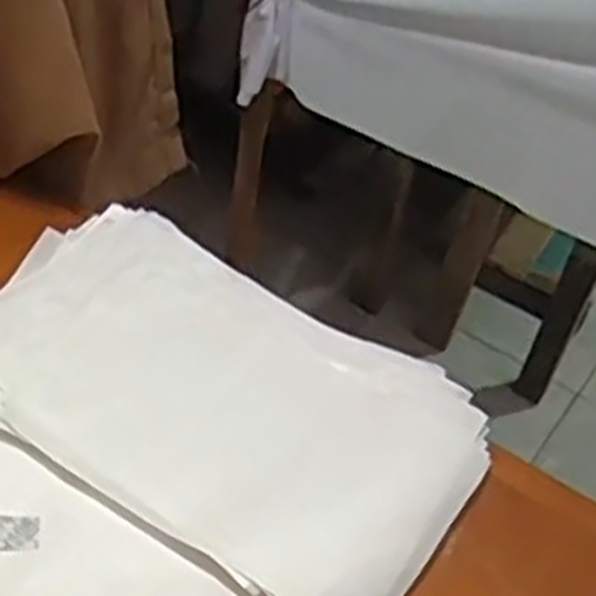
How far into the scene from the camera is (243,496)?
821 millimetres

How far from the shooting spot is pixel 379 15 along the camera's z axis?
3.749 ft

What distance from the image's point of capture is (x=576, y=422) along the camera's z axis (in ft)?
6.497

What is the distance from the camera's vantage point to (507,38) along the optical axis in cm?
107.5

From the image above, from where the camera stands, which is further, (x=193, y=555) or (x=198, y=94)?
(x=198, y=94)

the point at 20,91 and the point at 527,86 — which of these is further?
the point at 527,86

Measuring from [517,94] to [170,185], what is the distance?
407 millimetres

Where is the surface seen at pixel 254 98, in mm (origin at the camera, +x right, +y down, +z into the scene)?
(-51, -228, 1255)

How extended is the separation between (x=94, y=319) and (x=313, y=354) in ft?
0.630

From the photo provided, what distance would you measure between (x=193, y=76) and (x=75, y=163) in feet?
2.802

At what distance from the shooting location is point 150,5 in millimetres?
1116

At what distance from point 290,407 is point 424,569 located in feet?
0.566

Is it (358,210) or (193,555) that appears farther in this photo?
(358,210)

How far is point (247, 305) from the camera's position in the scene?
0.948m

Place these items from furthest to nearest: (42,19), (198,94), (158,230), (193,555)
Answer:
(198,94), (158,230), (42,19), (193,555)

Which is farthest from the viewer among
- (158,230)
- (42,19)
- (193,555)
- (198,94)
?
(198,94)

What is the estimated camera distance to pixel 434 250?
1919 millimetres

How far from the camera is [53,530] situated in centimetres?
79.5

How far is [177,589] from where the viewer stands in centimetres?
77.5

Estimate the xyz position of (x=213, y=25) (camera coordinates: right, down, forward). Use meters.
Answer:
(-0.143, -0.450, 1.817)

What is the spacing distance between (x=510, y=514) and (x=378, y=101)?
1.719ft

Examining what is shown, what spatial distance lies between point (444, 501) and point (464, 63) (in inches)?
18.88

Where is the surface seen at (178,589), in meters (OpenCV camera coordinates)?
(-0.089, 0.218, 0.775)
